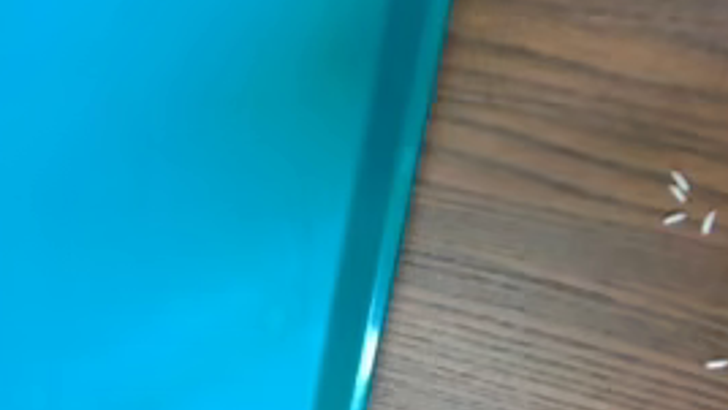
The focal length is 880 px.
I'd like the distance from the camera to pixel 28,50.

0.252 meters

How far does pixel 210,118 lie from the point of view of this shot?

0.251 meters

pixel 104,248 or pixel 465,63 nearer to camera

Pixel 465,63

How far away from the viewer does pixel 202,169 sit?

0.258 meters

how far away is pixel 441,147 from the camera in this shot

0.246 meters

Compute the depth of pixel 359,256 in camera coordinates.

0.256 meters

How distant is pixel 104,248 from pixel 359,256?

0.083 meters

